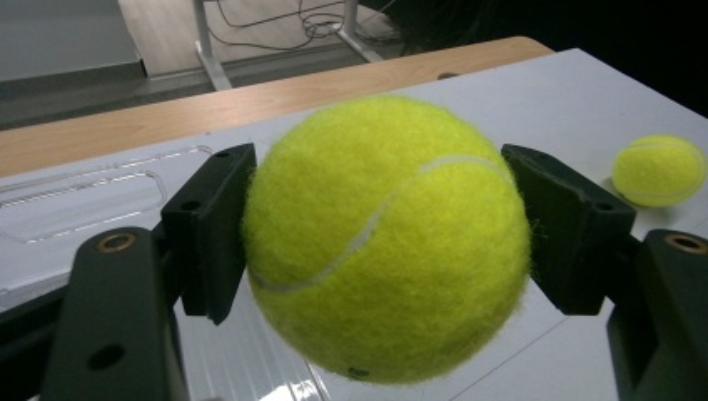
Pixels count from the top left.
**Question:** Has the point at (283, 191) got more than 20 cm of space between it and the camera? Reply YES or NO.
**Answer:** NO

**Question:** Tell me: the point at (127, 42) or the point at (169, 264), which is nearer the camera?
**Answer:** It looks like the point at (169, 264) is nearer.

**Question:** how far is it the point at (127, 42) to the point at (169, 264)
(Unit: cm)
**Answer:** My estimate is 186.2 cm.

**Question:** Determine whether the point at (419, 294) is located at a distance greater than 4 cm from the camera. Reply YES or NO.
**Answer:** YES

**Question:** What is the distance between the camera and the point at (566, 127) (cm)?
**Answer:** Depth: 43.2 cm.

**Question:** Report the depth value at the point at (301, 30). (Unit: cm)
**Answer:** I'd say 210.2 cm.

